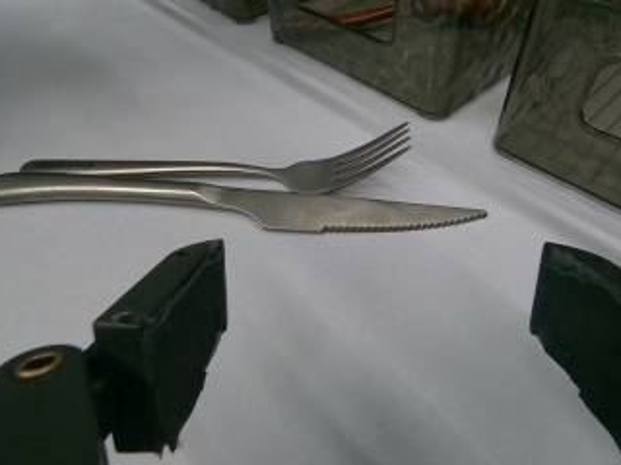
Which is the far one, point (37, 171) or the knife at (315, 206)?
point (37, 171)
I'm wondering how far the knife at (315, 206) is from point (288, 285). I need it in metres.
about 0.042 m
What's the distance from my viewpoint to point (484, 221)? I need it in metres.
about 0.175 m
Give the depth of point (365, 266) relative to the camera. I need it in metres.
about 0.165 m
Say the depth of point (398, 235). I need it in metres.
about 0.174 m
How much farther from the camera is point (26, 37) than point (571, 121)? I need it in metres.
about 0.160 m
